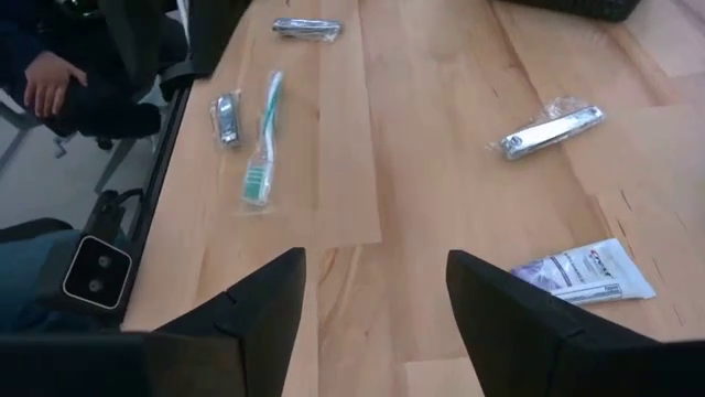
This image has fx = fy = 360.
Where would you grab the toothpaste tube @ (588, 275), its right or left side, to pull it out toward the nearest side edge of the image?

Right.

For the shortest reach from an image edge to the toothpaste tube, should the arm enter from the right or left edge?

Right.

